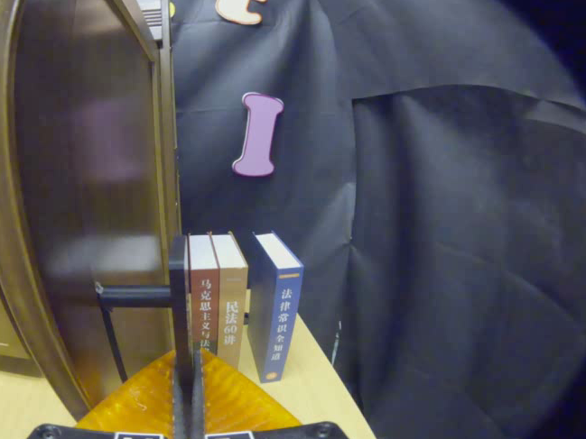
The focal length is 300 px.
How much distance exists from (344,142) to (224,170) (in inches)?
18.48

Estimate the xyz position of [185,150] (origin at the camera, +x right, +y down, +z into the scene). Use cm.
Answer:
(-31.9, -25.1, 83.0)

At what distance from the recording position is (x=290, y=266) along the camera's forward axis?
411mm

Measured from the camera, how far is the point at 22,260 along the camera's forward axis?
61 mm

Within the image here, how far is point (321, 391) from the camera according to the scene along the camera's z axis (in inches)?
18.32

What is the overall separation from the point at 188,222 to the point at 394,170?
681 mm

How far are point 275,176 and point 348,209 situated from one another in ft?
1.005

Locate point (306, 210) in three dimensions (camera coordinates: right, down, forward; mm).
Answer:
(51, -37, 1056)

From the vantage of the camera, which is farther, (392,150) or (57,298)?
(392,150)

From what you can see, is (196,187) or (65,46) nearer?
(65,46)

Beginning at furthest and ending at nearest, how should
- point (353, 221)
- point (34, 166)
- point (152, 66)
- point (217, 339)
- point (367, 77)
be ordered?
1. point (353, 221)
2. point (367, 77)
3. point (217, 339)
4. point (152, 66)
5. point (34, 166)

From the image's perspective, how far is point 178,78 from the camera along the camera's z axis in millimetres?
765

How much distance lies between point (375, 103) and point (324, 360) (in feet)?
2.718

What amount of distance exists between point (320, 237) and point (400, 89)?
0.654m

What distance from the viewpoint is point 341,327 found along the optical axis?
1.117m

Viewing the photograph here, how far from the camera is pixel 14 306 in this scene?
6.1 cm

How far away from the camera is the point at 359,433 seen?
1.184ft

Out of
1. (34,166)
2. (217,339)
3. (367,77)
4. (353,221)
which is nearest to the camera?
(34,166)

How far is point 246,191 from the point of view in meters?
0.951

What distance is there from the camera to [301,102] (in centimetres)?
96.5

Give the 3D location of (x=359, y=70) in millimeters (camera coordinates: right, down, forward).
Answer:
(280, -560, 856)

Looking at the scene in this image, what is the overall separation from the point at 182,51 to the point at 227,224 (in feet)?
2.244

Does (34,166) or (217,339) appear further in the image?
(217,339)
